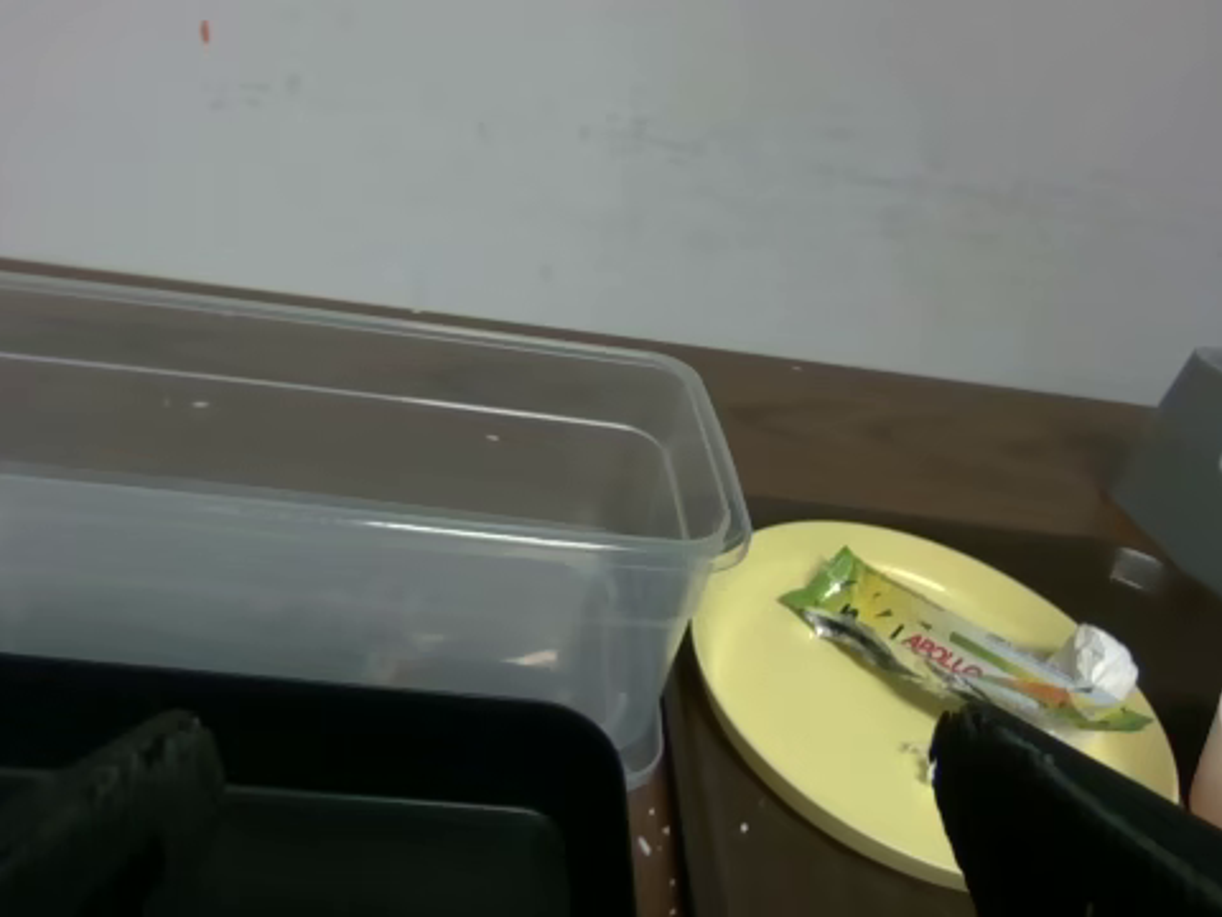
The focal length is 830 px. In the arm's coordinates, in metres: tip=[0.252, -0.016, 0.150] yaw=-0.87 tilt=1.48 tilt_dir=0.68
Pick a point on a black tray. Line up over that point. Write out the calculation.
Black tray: at (426, 803)
Where the gripper would land: below the picture
Offset right in the picture ≈ -0.018 m
Offset up in the picture ≈ 0.106 m
Picture right, in the arm's axes = (cos(yaw), sin(yaw)) = (cos(-0.87), sin(-0.87)) = (0.645, -0.764)
Picture up, in the arm's axes = (-sin(yaw), cos(yaw)) = (0.764, 0.645)
Move = offset right × picture right + offset up × picture up = -0.018 × (0.645, -0.764) + 0.106 × (0.764, 0.645) = (0.069, 0.082) m
New position = tip + move = (0.252, -0.016) + (0.069, 0.082) = (0.321, 0.066) m
Length of the move = √(0.069² + 0.082²) = 0.107 m
Lined up already (within 0.02 m)? 0.107 ≥ 0.02, so no
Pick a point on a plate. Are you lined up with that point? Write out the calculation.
Plate: at (823, 727)
Where the gripper would land: below the picture
Offset right in the picture ≈ 0.127 m
Offset up in the picture ≈ 0.153 m
Picture right, in the arm's axes = (cos(yaw), sin(yaw)) = (cos(-0.87), sin(-0.87)) = (0.645, -0.764)
Picture up, in the arm's axes = (-sin(yaw), cos(yaw)) = (0.764, 0.645)
Move = offset right × picture right + offset up × picture up = 0.127 × (0.645, -0.764) + 0.153 × (0.764, 0.645) = (0.199, 0.002) m
New position = tip + move = (0.252, -0.016) + (0.199, 0.002) = (0.451, -0.014) m
Length of the move = √(0.199² + 0.002²) = 0.199 m
Lined up (within 0.02 m)? 0.199 ≥ 0.02, so no
